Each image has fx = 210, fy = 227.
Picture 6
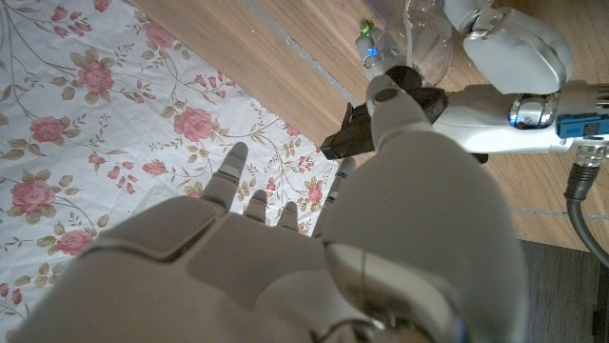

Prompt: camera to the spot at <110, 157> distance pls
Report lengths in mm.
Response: 449 mm

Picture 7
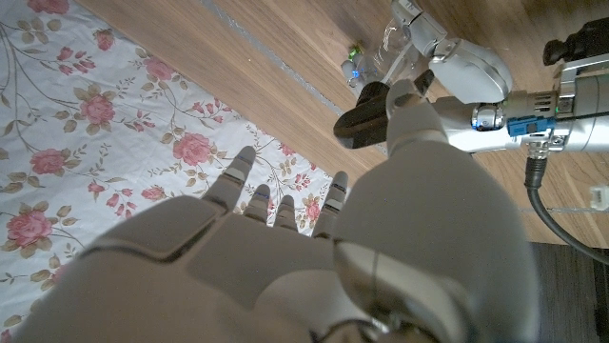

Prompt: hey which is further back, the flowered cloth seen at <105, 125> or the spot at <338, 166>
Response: The spot at <338, 166>

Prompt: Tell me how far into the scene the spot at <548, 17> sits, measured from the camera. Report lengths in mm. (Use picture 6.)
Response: 192 mm

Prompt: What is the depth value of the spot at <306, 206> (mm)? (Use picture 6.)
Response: 677 mm

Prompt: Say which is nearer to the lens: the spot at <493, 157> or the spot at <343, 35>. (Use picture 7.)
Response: The spot at <343, 35>

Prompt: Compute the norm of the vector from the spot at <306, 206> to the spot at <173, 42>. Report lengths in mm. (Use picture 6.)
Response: 520 mm

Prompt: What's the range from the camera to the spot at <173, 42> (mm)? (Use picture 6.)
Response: 499 mm

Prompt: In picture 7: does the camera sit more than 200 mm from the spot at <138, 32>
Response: Yes

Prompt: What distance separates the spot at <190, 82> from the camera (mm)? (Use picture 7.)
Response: 552 mm

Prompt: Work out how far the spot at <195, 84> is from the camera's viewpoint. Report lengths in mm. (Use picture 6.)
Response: 520 mm

